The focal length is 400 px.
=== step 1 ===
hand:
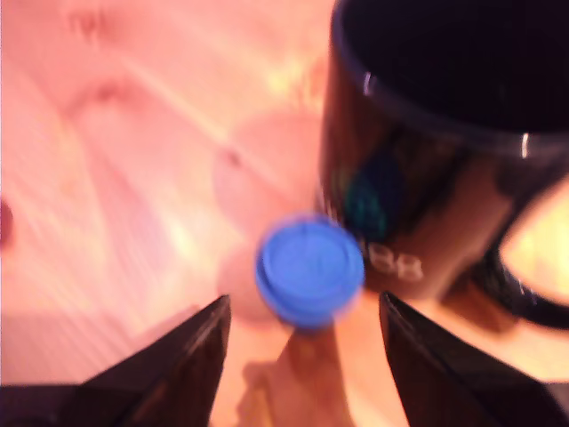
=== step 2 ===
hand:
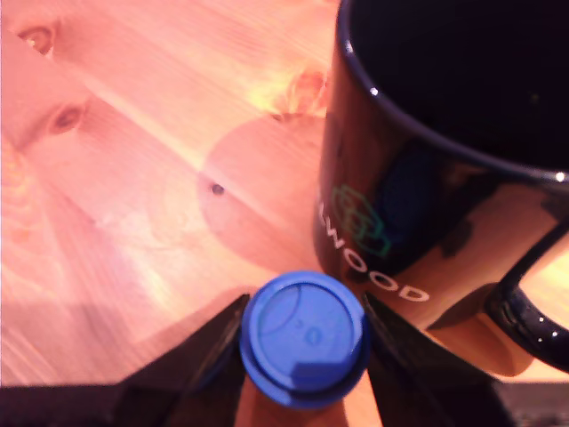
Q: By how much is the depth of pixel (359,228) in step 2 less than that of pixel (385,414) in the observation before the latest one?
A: 1.6 in
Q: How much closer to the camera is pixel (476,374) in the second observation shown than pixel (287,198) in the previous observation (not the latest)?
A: 5.1 in
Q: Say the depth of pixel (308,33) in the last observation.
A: ~9.3 in
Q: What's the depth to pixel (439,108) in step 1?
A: ~6.8 in
